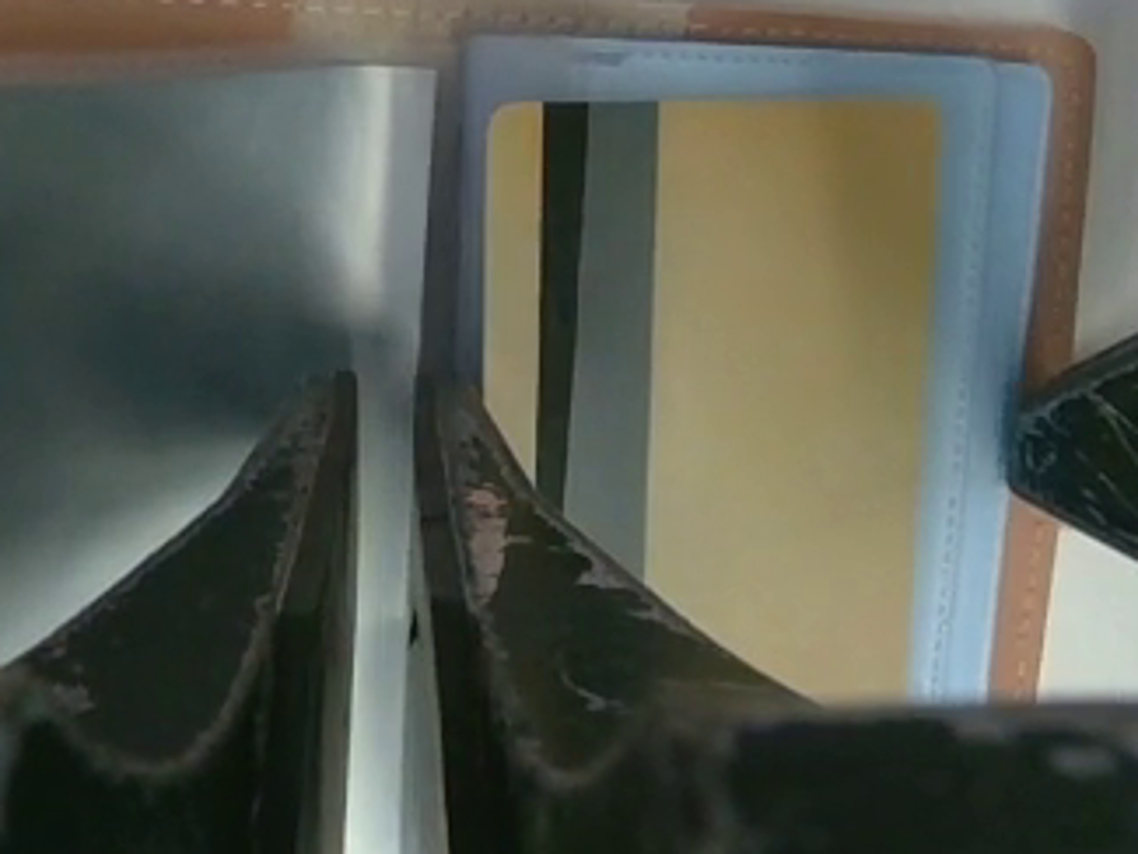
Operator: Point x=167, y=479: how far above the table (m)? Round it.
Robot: 0.00
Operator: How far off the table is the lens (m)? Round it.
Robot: 0.14
